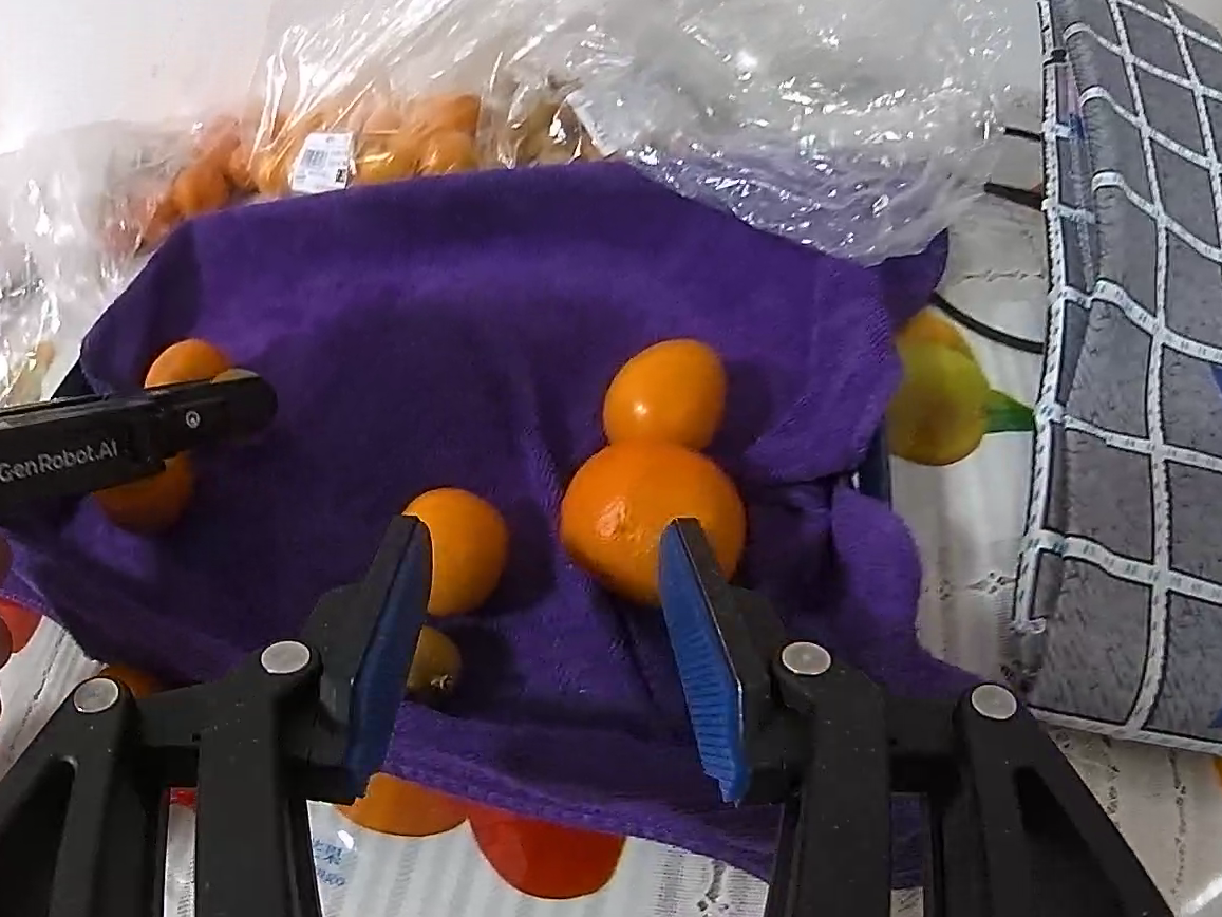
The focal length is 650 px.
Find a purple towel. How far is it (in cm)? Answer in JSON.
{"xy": [435, 333], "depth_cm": 25.1}
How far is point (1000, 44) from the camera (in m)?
0.162
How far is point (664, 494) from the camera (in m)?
0.137
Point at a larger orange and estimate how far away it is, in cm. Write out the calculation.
Pixel: (628, 490)
Edge pixels: (560, 522), (745, 522)
Span in the image = 745 - 560 = 185 px
True span ~ 4.2 cm
Distance from the camera = focal length * true span / span in the image = 650 * 4.2 / 185 = 14.8 cm
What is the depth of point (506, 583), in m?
0.169
